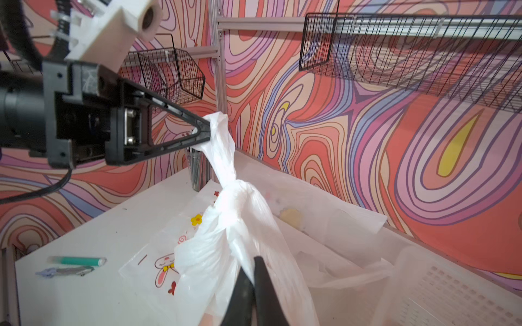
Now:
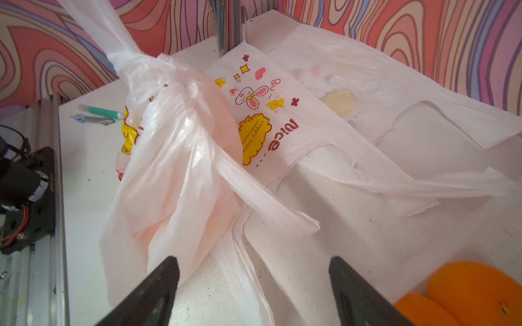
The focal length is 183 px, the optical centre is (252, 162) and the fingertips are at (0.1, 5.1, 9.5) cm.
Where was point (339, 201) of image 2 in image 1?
[315, 305]
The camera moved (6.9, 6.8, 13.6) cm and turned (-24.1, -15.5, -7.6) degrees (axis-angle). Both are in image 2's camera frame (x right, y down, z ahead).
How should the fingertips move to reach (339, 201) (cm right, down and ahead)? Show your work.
In image 1: (315, 305)
Lens distortion: small, but non-square pixels can throw off triangulation
Depth by eye ≈ 27.7 cm
Right of the camera ≈ 13.3 cm
Down from the camera ≈ 5.6 cm
Offset = (right, down, depth) − fingertips = (13.3, 5.6, 27.7) − (0.1, 5.1, 9.5) = (13.2, 0.5, 18.2) cm
Would closing now pinch that exact spot? no
